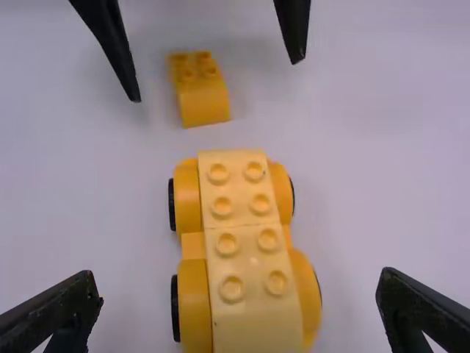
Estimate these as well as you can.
Prompt: Please give the three-axis offset from the jaws to the pale yellow block at (236,184). (in mm) A rough figure will do.
Response: 1 mm left / 16 mm up / 43 mm forward

Prompt: Please give the three-axis offset from the jaws to the curved yellow block at (193,286). (in mm) A rough figure will do.
Response: 17 mm left / 10 mm down / 10 mm forward

